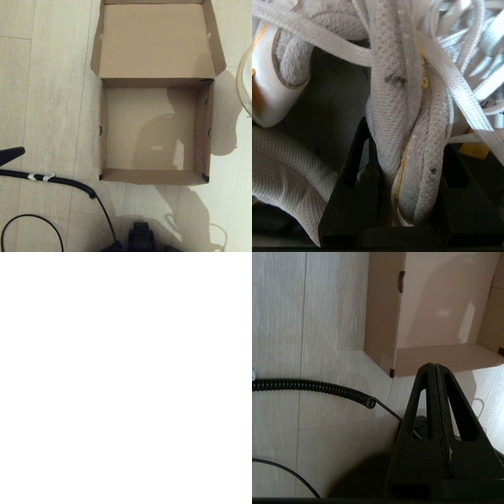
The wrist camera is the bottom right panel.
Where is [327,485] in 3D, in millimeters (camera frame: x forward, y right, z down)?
(597, -125, 272)

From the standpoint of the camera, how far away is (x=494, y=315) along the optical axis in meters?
0.506

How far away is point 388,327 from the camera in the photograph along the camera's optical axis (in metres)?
0.357

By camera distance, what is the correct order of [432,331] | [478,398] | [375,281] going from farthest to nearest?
[478,398], [432,331], [375,281]

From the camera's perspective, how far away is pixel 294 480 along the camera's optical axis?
54.4 centimetres

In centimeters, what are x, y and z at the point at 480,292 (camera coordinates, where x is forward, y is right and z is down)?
(49.9, 23.6, -19.8)

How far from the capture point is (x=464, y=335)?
54.0 centimetres

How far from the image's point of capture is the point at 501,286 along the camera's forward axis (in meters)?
0.479

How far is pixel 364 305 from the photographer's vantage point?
420 millimetres

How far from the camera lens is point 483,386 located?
688 mm

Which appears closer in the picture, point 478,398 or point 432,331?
point 432,331

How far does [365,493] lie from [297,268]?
488 mm

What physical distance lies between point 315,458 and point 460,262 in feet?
1.726

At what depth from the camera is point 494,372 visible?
674 mm

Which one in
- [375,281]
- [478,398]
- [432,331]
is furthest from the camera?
[478,398]

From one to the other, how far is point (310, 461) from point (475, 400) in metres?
0.509

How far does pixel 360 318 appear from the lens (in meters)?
0.427

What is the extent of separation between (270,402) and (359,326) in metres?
0.208

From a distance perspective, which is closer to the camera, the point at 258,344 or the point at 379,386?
the point at 258,344

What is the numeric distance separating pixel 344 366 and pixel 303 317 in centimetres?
11.4

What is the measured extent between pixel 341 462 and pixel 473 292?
1.681 ft

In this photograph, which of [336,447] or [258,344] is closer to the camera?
[258,344]

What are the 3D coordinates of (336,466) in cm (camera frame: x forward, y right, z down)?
(57.8, -9.9, 21.7)
